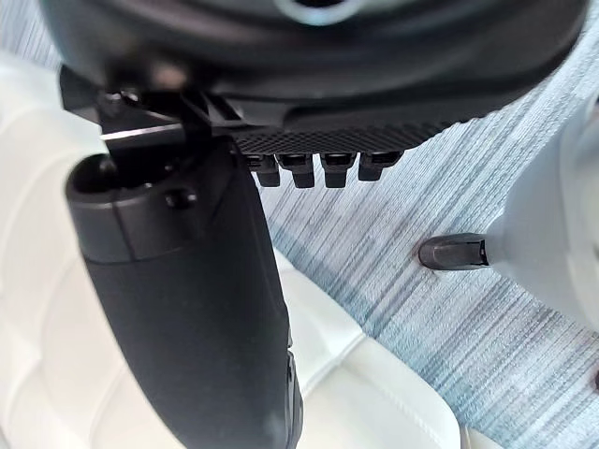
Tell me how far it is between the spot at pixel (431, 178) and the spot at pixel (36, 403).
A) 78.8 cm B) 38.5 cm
A
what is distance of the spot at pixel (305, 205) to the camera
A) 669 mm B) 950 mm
A
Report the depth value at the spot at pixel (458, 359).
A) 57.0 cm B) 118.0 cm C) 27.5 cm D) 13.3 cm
A
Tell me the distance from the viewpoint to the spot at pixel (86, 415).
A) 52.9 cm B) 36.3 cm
B
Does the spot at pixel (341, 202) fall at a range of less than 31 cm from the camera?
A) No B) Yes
A
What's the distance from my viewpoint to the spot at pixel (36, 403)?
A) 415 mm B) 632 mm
A
